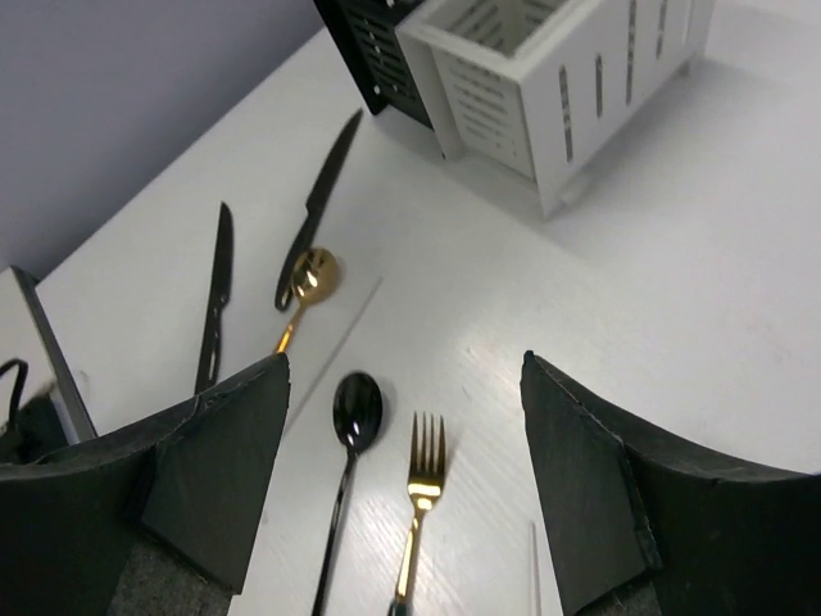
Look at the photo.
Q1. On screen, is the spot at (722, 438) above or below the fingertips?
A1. below

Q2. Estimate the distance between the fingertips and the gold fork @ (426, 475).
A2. 189 mm

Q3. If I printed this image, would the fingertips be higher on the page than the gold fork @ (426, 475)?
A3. yes

